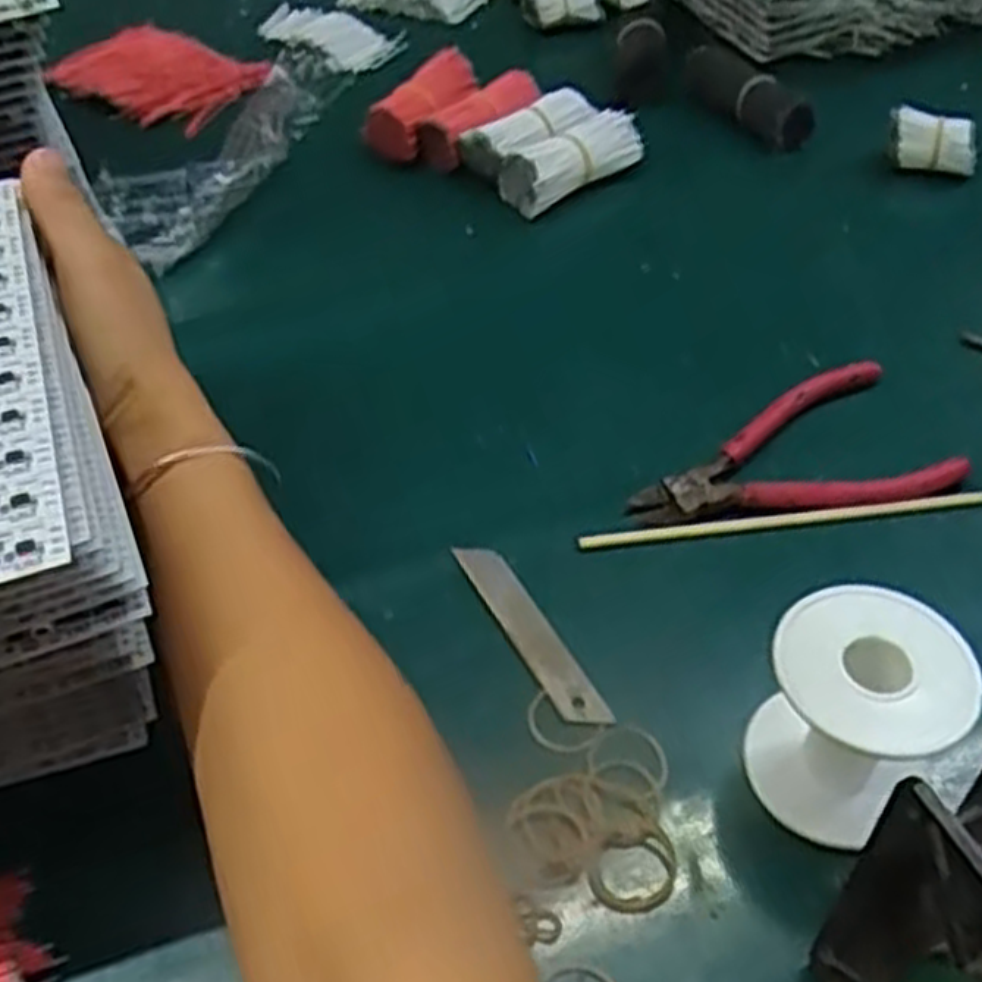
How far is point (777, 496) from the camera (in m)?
0.50
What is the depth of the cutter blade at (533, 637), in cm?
45.1
